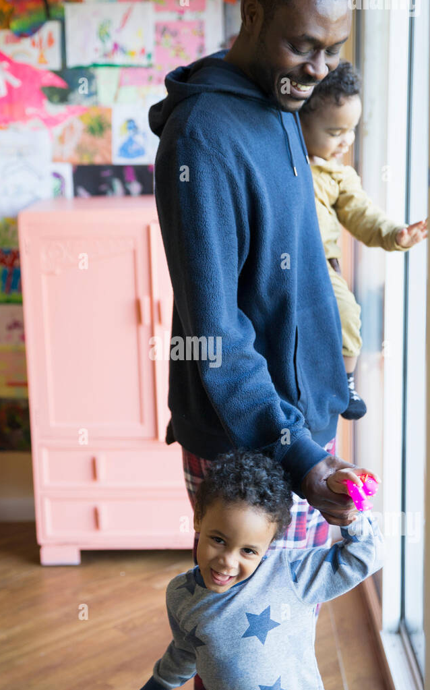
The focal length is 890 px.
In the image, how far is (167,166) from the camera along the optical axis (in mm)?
1223

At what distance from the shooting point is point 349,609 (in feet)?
9.50

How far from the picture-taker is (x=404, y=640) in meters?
2.49

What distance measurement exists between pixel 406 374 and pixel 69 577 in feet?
4.88

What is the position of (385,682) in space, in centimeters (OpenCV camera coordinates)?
(47, 93, 244)

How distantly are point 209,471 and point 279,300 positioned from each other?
0.26 m

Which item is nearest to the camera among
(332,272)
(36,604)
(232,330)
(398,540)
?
(232,330)

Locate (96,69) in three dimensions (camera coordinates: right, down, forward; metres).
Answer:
(-0.45, -1.03, 3.39)

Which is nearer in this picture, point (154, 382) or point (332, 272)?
point (332, 272)

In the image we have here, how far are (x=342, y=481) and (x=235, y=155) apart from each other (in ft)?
1.51

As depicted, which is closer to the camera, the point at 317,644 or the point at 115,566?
the point at 317,644

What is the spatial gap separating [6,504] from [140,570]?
2.51ft

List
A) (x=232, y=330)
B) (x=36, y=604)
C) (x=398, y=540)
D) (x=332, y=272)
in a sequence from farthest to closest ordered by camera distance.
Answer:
(x=36, y=604) > (x=398, y=540) > (x=332, y=272) > (x=232, y=330)

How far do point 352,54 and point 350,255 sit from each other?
669 mm

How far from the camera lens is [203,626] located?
1337 millimetres

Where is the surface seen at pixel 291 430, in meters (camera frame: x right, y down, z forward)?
(0.10, 0.11, 1.19)

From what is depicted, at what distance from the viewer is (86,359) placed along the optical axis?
3.13 m

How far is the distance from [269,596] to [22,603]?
1.88m

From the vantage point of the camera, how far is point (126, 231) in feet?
9.93

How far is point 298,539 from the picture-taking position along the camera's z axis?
4.76 feet

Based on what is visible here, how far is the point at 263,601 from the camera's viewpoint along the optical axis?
133cm

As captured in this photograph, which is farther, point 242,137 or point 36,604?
point 36,604

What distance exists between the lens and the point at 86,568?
3.25m
